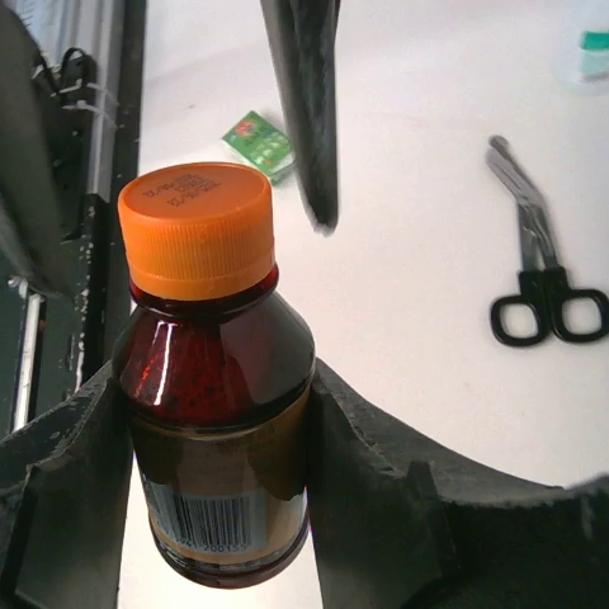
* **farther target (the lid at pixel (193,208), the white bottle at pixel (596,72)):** white bottle
